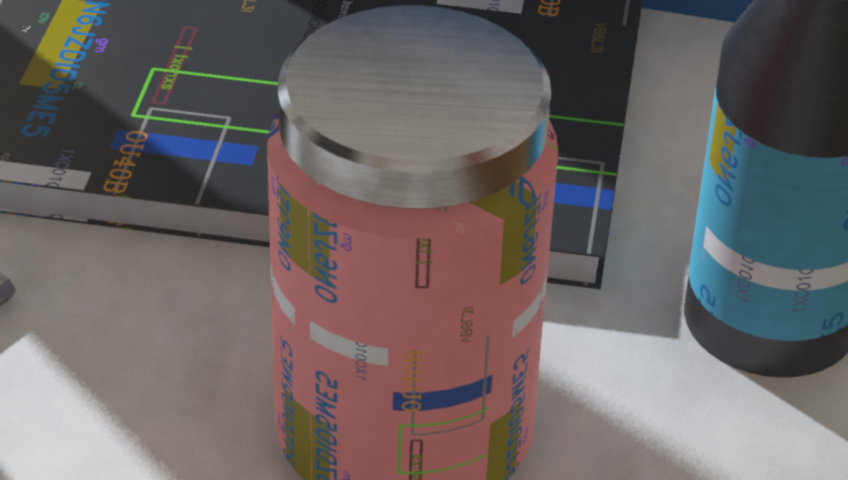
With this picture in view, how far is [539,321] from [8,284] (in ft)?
0.564

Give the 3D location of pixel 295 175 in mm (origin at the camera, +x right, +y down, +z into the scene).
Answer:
(-31, -16, 512)

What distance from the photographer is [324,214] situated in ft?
1.656

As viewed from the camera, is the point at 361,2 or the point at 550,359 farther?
the point at 361,2

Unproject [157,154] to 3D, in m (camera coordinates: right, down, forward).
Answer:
(-0.084, -0.027, 0.665)

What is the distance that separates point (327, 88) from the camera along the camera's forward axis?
51.0cm

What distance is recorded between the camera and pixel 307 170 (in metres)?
0.505

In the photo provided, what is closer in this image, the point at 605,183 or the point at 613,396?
the point at 613,396

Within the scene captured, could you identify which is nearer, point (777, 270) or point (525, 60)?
point (525, 60)

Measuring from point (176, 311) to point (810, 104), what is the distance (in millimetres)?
200

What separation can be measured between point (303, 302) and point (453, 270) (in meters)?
0.044

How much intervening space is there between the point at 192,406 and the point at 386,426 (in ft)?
0.266

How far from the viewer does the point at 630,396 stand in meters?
0.609

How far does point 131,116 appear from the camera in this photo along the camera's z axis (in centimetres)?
67.9

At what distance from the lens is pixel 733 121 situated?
0.571m

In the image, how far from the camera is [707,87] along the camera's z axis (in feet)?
2.370

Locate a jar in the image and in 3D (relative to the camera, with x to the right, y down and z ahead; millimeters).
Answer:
(409,246), at (-3, 2, 502)

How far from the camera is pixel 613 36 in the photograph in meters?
0.720
